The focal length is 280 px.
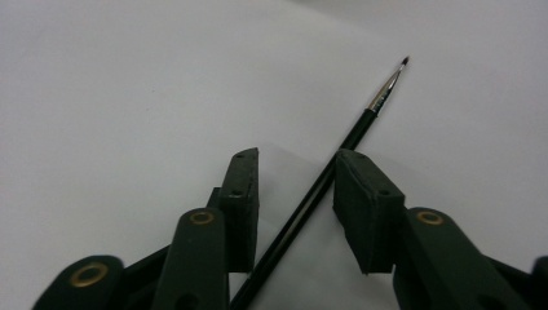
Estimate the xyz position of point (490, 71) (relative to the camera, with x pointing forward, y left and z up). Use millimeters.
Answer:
(131, -102, 39)

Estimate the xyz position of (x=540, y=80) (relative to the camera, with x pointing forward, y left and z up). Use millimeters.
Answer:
(128, -123, 34)

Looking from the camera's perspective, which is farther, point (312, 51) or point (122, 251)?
point (312, 51)

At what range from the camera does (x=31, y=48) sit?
0.138 meters

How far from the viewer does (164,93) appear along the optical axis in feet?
0.420

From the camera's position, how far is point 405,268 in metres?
0.066

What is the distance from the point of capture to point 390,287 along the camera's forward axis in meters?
0.098

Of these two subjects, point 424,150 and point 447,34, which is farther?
point 447,34

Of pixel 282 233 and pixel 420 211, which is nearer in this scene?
pixel 420 211

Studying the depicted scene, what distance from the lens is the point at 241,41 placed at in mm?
139

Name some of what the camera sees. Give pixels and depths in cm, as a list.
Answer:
- thin black liner brush (362,125): 12.0 cm

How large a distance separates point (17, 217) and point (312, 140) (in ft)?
0.393

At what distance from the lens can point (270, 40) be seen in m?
0.139

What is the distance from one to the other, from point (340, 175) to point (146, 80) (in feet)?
0.328

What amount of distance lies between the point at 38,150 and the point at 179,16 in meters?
0.091

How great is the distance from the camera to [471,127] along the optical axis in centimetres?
12.0

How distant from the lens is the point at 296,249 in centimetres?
10.3

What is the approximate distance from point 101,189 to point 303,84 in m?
0.096
